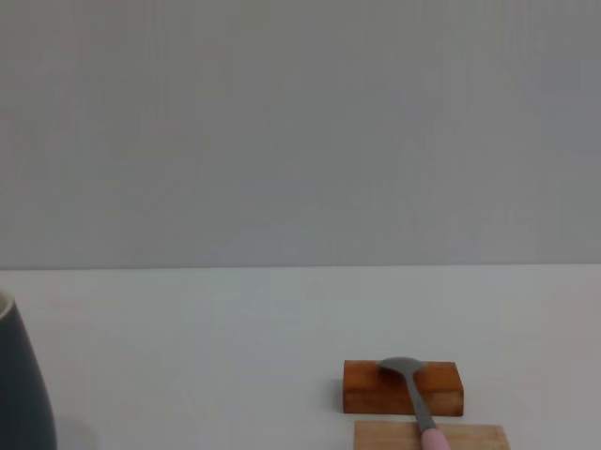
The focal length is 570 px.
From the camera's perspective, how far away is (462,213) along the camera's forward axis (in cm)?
48.9

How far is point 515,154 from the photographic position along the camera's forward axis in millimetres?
472

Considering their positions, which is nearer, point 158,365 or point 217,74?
point 158,365

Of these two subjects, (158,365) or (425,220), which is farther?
(425,220)

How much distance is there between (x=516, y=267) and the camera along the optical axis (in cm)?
49.4

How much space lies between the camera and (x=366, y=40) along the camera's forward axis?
448 millimetres

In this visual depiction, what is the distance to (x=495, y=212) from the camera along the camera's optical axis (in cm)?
48.8

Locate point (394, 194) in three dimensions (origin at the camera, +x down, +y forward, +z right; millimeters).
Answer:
(-27, 486, 75)

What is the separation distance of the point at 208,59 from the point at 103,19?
0.283 feet

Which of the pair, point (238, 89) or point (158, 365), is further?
point (238, 89)

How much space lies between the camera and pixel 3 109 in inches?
18.89

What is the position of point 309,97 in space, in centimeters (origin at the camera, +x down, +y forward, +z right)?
(-10.5, 46.4, 0.2)

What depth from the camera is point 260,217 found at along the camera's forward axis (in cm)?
49.8

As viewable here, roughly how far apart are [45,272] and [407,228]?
32.8 cm

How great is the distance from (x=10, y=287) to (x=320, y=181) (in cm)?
27.9

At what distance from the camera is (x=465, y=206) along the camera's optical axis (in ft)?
1.60

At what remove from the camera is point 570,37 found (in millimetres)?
441

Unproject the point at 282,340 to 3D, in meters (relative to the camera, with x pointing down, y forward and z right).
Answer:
(0.076, 0.377, -0.016)

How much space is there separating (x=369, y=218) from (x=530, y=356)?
187 millimetres

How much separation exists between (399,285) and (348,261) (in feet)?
0.20

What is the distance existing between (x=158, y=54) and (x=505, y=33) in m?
0.27
